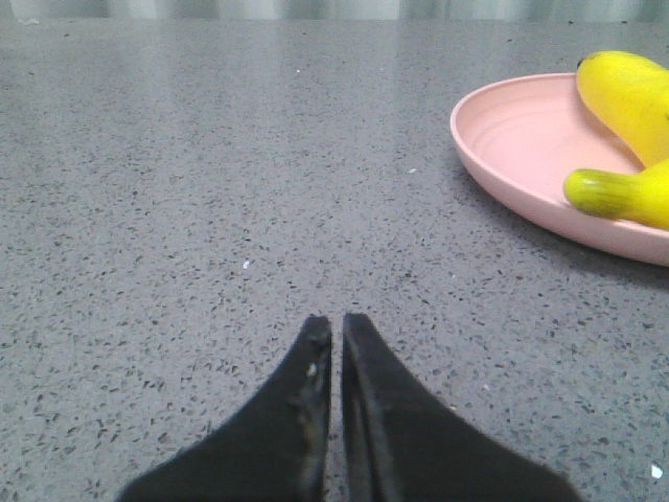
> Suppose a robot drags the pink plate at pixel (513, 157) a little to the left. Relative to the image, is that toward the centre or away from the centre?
toward the centre
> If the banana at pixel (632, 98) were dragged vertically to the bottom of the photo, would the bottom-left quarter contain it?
no
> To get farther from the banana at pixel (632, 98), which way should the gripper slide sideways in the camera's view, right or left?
left
